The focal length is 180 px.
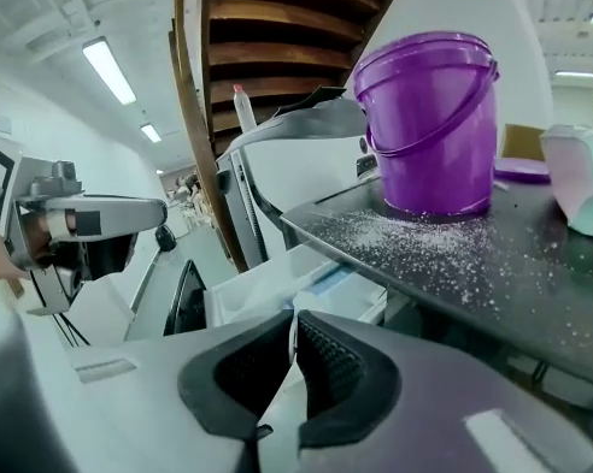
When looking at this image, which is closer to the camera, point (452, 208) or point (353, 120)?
point (452, 208)

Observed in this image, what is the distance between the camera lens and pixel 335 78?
130.0cm

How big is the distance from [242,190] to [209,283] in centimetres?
139.5

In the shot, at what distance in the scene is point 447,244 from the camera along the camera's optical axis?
10.8 centimetres

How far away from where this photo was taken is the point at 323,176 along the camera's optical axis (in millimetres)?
464

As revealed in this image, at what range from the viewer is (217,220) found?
4.701ft

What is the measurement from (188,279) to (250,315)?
84mm

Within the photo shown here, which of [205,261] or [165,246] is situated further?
[165,246]

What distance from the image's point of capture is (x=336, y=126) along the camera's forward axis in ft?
1.465

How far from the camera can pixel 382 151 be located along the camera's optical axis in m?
0.169

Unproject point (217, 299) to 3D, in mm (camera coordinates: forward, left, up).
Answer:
(204, 93, -76)

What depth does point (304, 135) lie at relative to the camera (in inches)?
16.77

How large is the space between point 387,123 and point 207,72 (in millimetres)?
1207

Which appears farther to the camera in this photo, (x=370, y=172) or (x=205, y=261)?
(x=205, y=261)

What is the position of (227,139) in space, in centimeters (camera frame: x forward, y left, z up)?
(142.5, 62.1, 85.8)

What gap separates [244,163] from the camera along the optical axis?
1.858ft

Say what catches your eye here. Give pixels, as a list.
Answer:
- drawer (292, 278)

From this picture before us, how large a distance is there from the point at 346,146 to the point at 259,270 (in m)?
0.424
